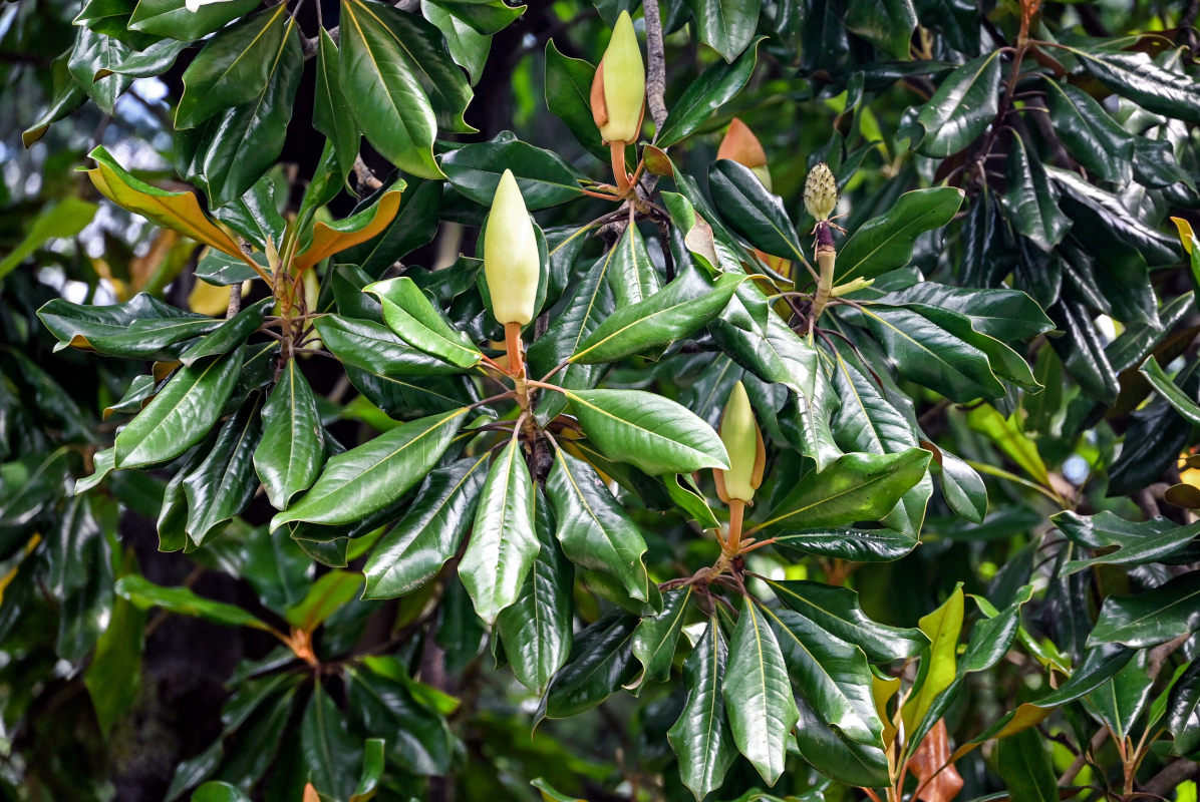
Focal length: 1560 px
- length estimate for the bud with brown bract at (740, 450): 3 in
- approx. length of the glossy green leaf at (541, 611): 5 in
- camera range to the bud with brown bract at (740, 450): 44 in
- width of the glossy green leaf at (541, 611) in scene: 2 in
